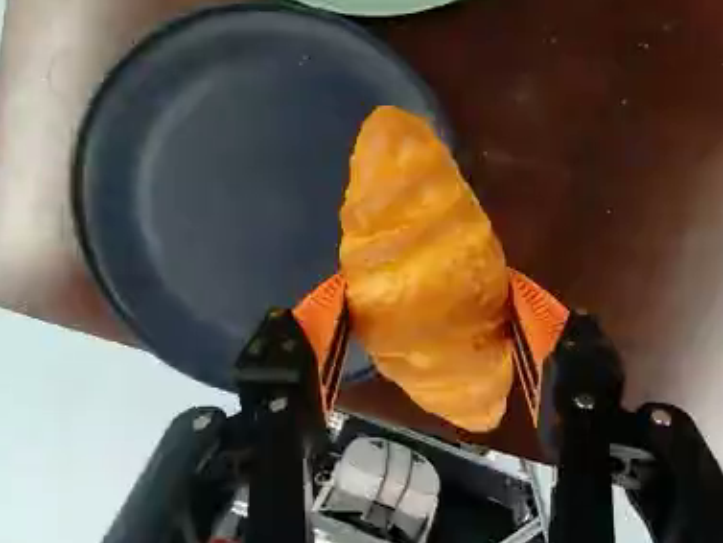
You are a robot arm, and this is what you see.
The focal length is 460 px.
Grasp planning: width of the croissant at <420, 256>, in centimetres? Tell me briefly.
The croissant at <420, 256> is roughly 5.7 cm across.
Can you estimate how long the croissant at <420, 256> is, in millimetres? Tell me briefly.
The maximum extent of the croissant at <420, 256> is roughly 129 mm.
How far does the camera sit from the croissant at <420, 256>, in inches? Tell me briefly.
From the viewpoint of this photo, the croissant at <420, 256> is 6.3 in away.
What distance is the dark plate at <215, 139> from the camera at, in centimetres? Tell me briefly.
The dark plate at <215, 139> is at a depth of 29.5 cm.
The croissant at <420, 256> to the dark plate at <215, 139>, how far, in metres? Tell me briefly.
As the crow flies, the croissant at <420, 256> to the dark plate at <215, 139> is 0.202 m.
